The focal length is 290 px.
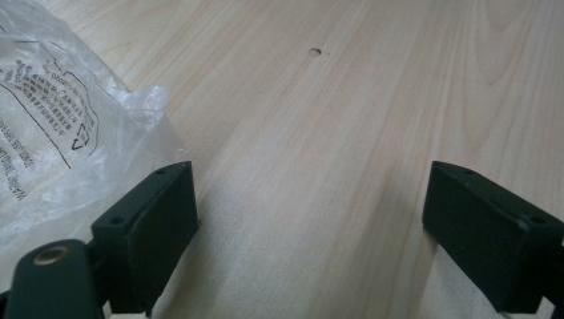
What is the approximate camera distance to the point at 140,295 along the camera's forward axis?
62 millimetres

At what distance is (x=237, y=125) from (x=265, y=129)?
0.040 ft

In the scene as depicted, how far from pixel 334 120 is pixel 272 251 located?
6.2cm

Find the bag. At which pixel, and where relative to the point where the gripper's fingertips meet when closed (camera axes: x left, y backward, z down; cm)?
(60, 133), offset (10.1, -0.5, -1.8)

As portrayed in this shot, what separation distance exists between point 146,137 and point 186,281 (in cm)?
5.2

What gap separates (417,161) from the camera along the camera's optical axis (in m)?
0.116

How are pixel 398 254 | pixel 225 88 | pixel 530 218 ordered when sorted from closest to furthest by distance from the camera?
pixel 530 218 < pixel 398 254 < pixel 225 88

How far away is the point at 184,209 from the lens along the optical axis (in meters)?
0.080

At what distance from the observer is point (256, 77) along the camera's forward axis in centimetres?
13.7

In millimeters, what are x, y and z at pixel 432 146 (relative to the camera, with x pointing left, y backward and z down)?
(-63, -120, -5)

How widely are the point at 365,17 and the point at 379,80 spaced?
47 millimetres

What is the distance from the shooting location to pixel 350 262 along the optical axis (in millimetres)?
97

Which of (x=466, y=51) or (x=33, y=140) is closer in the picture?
(x=33, y=140)

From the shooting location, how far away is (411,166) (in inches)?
4.53

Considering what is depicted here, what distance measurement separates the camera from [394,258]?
0.098m

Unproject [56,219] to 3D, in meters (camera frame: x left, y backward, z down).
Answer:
(0.080, -0.101, 0.021)

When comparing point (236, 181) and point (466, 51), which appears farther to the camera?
point (466, 51)

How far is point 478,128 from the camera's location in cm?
12.5
